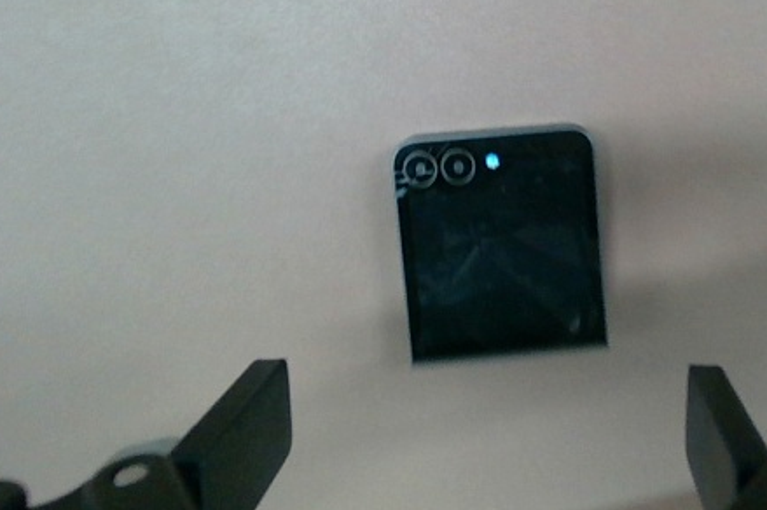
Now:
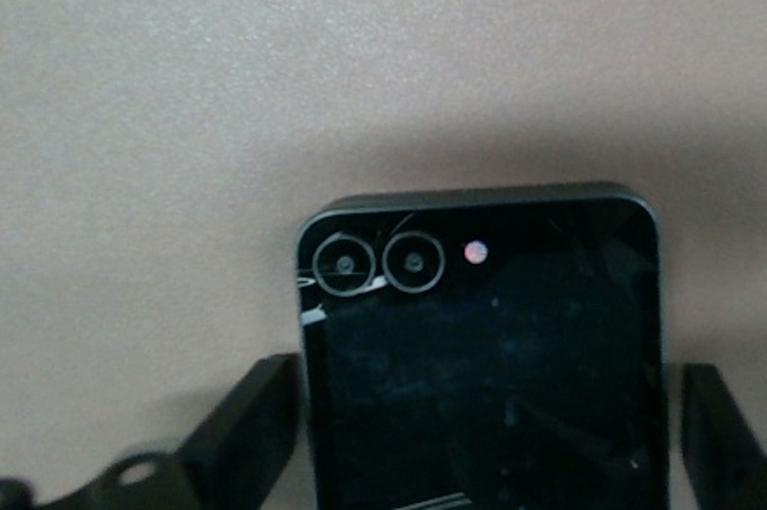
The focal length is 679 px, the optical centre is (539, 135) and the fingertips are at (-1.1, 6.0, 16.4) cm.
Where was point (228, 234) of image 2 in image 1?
[347, 159]
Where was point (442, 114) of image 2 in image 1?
[470, 87]
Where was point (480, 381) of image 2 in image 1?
[495, 233]
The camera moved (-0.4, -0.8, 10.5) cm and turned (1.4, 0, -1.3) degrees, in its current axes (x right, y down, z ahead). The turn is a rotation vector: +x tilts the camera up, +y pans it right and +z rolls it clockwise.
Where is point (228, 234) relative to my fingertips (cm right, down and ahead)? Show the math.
In image 1: (347, 159)
Lens distortion: small
Corrected for the turn = (347, 159) rotated by (-1.4, 0, 1.3) degrees = (346, 171)
Disparity in x = 346 − 228 = 118 px
Pixels from centre = 346 − 539 = -193 px
Depth = (focal length × move right − pixels from centre × move ahead) ÷ disparity = (679 × (-0.4) − (-193) × 10.5) ÷ 118 = (-271.6 − (-2026.5)) ÷ 118 = 1754.9 ÷ 118 = 14.9 cm
Right of the camera = (x − centre x) × depth ÷ focal length = (228 − 539) × 14.9 ÷ 679 = -6.8 cm
Down from the camera = (y − centre y) × depth ÷ focal length = (234 − 135) × 14.9 ÷ 679 = 2.2 cm
Offset = (right, down, depth) − fingertips = (-6.8, 2.2, 14.9) − (-1.1, 6.0, 16.4) = (-5.7, -3.8, -1.5) cm
Between the fingers? no
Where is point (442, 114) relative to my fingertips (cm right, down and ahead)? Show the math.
In image 1: (470, 87)
Lens distortion: small
Corrected for the turn = (470, 87) rotated by (-1.4, 0, 1.3) degrees = (471, 102)
Disparity in x = 471 − 442 = 29 px
Pixels from centre = 471 − 539 = -68 px
Depth = (focal length × move right − pixels from centre × move ahead) ÷ disparity = (679 × (-0.4) − (-68) × 10.5) ÷ 29 = (-271.6 − (-714)) ÷ 29 = 442.4 ÷ 29 = 15.3 cm
Right of the camera = (x − centre x) × depth ÷ focal length = (442 − 539) × 15.3 ÷ 679 = -2.2 cm
Down from the camera = (y − centre y) × depth ÷ focal length = (114 − 135) × 15.3 ÷ 679 = -0.5 cm
Offset = (right, down, depth) − fingertips = (-2.2, -0.5, 15.3) − (-1.1, 6.0, 16.4) = (-1.1, -6.5, -1.1) cm
Between the fingers? no
